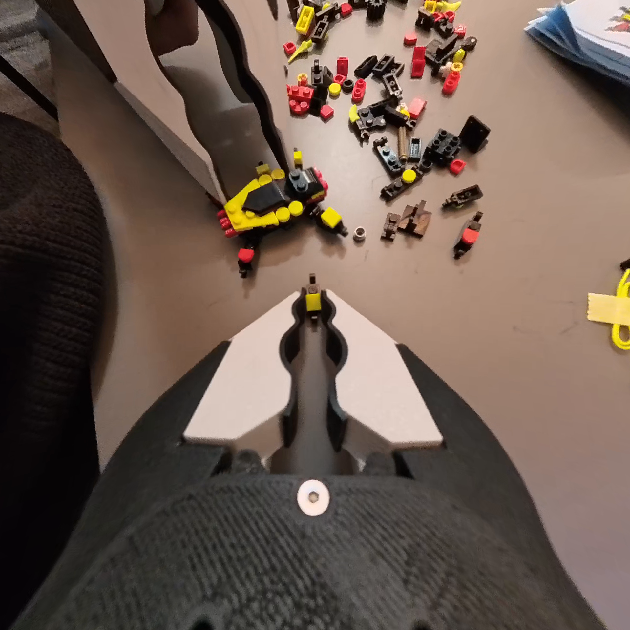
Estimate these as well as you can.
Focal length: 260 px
Input: Estimate the distance between the camera and the surface at (x=480, y=47). Answer in inches. No need to be exact. Tell me briefly.
Output: It's roughly 7 inches from the lens.
Input: In this image, which is closer: the surface at (x=563, y=336) or the surface at (x=7, y=73)? Tell me briefly.
Output: the surface at (x=563, y=336)
Input: I need to know: is the surface at (x=361, y=288) over 4 inches from the camera?
Output: Yep
Input: How far away does the surface at (x=548, y=237) sit from the point where this was shot, in inches? No need to be exact. Tell me briefly.
Output: Around 6 inches.
Input: Looking at this photo, what's the depth of the surface at (x=492, y=243), in inches? No need to be exact. Tell me briefly.
Output: About 6 inches.
